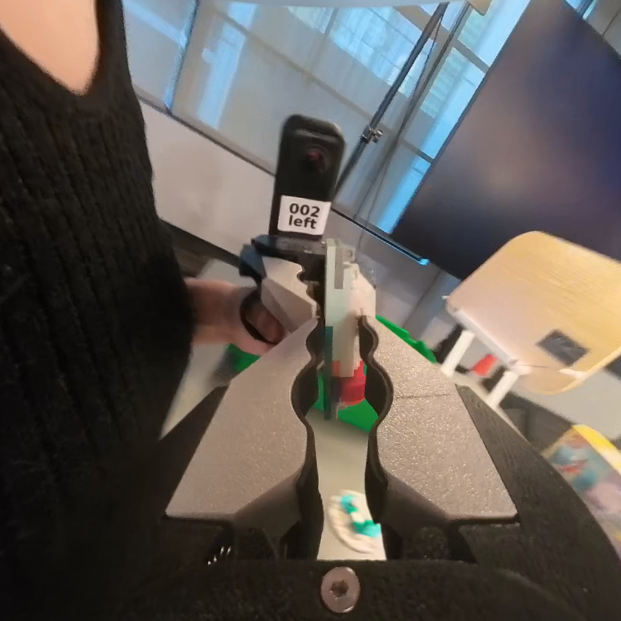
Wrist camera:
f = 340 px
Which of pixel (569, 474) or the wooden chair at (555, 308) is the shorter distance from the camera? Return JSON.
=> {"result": "pixel (569, 474)"}
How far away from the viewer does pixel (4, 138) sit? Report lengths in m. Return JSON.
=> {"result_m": 0.10}
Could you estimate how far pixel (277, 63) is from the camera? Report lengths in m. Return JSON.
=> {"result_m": 2.65}
